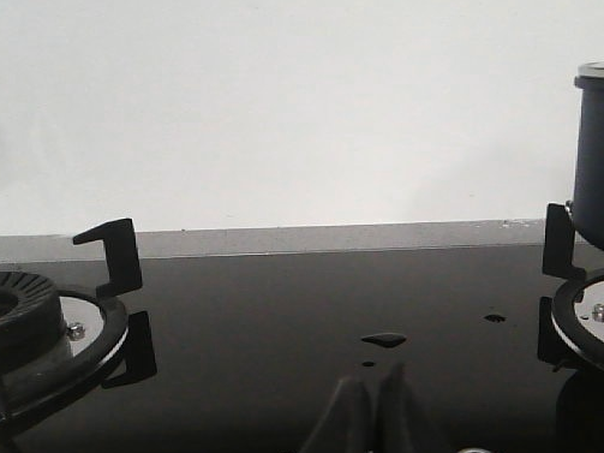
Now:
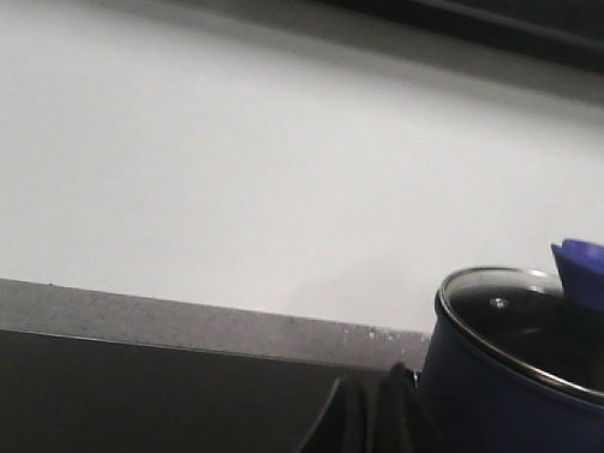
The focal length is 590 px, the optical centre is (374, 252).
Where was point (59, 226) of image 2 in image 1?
[180, 169]
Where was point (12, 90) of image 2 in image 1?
[116, 39]
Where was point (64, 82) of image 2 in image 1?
[159, 20]
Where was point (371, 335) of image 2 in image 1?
[506, 226]
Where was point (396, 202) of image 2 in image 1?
[506, 74]
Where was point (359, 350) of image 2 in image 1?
[496, 237]
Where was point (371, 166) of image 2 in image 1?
[471, 39]
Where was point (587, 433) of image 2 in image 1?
out of view
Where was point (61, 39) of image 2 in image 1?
out of view
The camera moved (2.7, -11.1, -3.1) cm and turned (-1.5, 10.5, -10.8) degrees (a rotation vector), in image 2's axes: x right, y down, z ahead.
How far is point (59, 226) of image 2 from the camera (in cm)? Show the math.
In image 1: (180, 169)
Lens distortion: small
Corrected for the turn = (180, 169) rotated by (1.5, -10.5, 10.8) degrees = (73, 97)
Disparity in y = 97 - 226 = -129 px
Pixels from centre = 97 - 252 = -155 px
Depth = (focal length * move down - pixels from centre * move ahead) / disparity = (590 * (-11.1) - (-155) * (-3.1)) / (-129) = (-6549 - 480.5) / (-129) = -7029.5 / (-129) = 54.5 cm
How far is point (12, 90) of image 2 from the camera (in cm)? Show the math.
In image 1: (116, 39)
Lens distortion: small
Corrected for the turn = (116, 39) rotated by (1.5, -10.5, 10.8) degrees = (25, -62)
Disparity in y = -62 - 90 = -152 px
Pixels from centre = -62 - 252 = -314 px
Depth = (focal length * move down - pixels from centre * move ahead) / disparity = (590 * (-11.1) - (-314) * (-3.1)) / (-152) = (-6549 - 973.4) / (-152) = -7522.4 / (-152) = 49.5 cm
